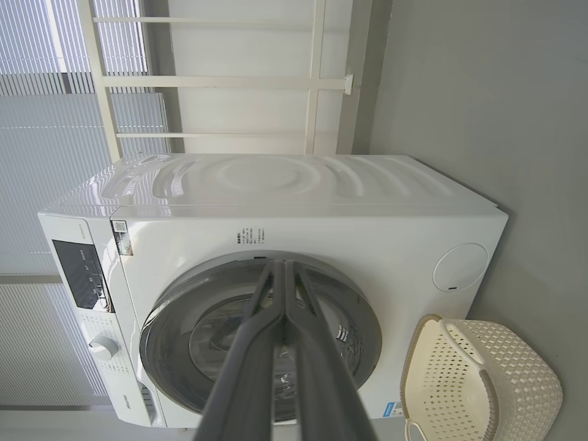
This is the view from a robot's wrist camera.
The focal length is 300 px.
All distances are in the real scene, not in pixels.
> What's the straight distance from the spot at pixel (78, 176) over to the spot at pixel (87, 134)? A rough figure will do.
Roughly 19 centimetres.
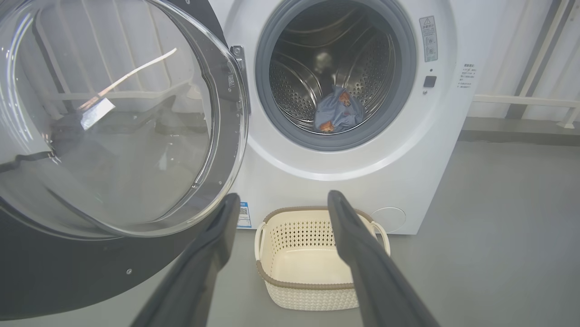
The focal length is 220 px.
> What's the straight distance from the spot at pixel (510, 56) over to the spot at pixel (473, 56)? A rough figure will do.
Roughly 115 centimetres.
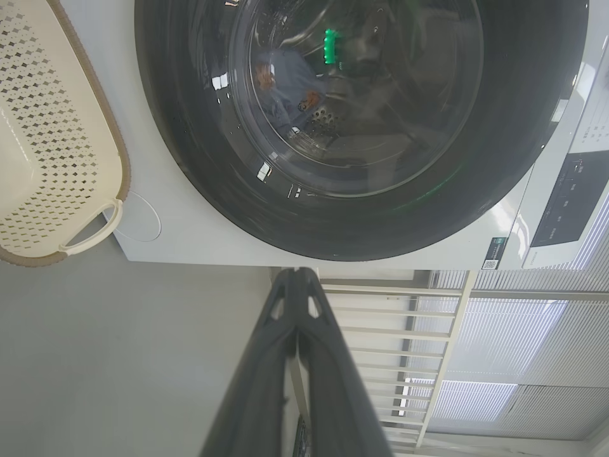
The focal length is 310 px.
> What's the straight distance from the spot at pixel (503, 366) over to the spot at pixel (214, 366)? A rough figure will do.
Roughly 157 centimetres.
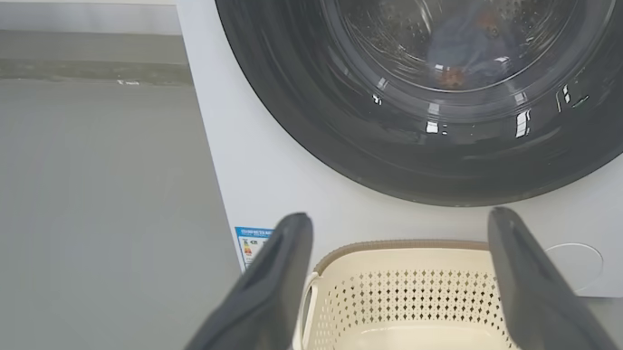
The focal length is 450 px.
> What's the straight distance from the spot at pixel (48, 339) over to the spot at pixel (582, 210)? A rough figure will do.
Roughly 72 centimetres.
